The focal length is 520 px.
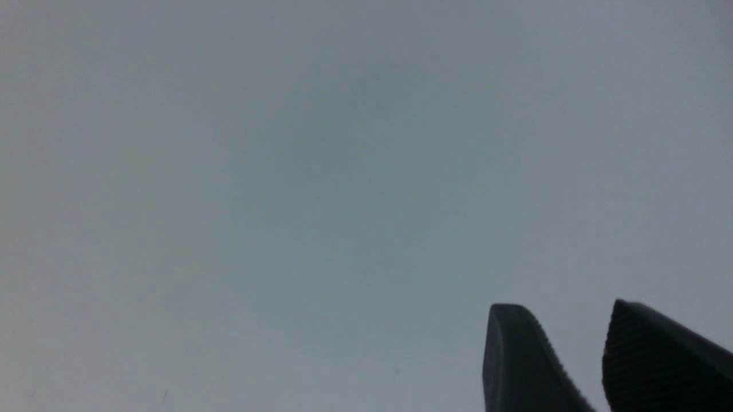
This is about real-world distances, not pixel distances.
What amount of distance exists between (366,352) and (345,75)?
0.279 m

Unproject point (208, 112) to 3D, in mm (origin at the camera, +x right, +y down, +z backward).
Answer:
(-153, -95, -491)

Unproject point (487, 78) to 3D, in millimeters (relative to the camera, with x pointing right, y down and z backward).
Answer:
(119, -136, -524)

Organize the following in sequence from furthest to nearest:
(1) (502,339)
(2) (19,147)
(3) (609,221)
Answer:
(3) (609,221) → (2) (19,147) → (1) (502,339)

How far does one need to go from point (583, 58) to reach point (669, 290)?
27.7 centimetres

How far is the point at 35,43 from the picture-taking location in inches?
18.43

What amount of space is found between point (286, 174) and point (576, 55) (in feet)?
1.072

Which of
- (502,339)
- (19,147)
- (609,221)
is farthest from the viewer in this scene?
(609,221)

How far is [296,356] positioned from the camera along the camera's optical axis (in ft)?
1.706

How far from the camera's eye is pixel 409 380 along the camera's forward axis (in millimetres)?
540

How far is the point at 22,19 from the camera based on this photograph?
465 mm

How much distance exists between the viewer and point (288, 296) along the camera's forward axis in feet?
1.684

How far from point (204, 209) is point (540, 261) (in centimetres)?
35.2

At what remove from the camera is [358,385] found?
0.532 metres

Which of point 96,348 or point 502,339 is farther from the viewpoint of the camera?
point 96,348

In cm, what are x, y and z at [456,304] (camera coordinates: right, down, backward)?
(9.0, 9.6, -54.1)

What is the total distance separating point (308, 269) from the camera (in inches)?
20.21

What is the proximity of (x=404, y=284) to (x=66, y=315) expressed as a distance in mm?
323

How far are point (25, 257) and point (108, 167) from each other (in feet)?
0.370

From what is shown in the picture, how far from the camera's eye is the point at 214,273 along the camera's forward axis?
19.78 inches

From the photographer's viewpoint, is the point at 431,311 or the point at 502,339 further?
the point at 431,311

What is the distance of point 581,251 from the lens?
566 mm
